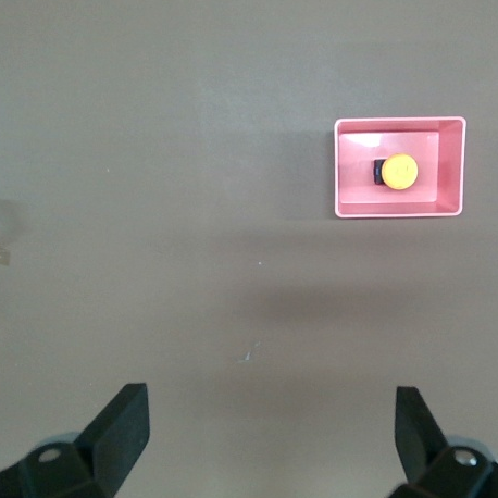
Determine which object is narrower in real life: the yellow button or the pink box located at 435,139.
a) the yellow button
b) the pink box
Answer:
a)
i want the pink box located at 435,139 where the yellow button located at 399,171 is. how far left/right, up/down and forward/back in camera terms?
a) 0.062 m to the right, 0.052 m up, 0.070 m back
b) 0.062 m to the right, 0.052 m down, 0.070 m back
c) 0.062 m to the left, 0.052 m down, 0.070 m back
d) 0.062 m to the left, 0.052 m up, 0.070 m back
Answer:
c)
